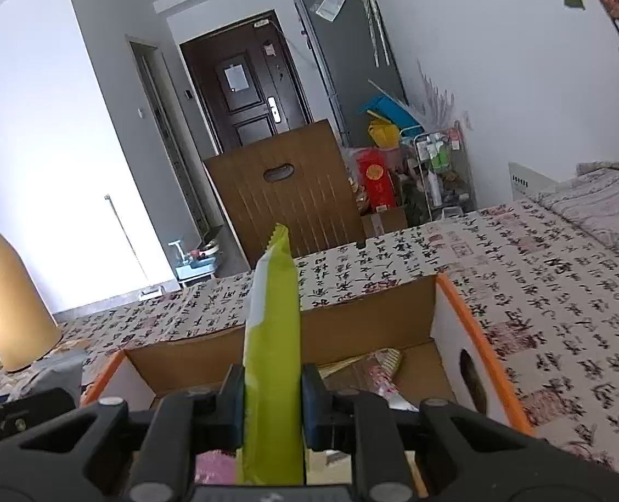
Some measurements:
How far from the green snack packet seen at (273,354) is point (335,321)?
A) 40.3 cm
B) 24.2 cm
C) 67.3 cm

B

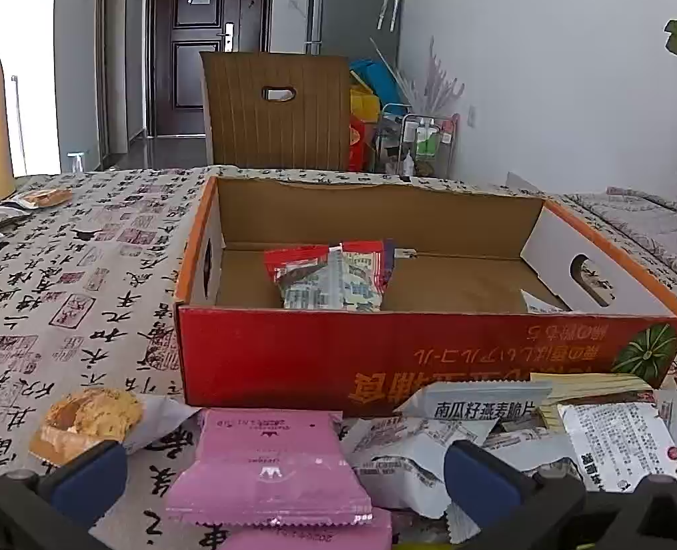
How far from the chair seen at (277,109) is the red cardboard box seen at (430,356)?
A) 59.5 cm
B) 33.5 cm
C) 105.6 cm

C

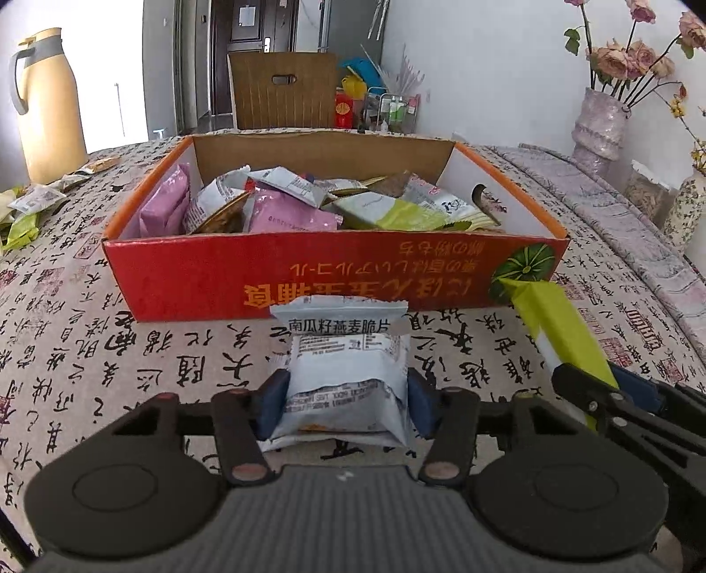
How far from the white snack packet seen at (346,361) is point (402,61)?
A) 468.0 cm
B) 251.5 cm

B

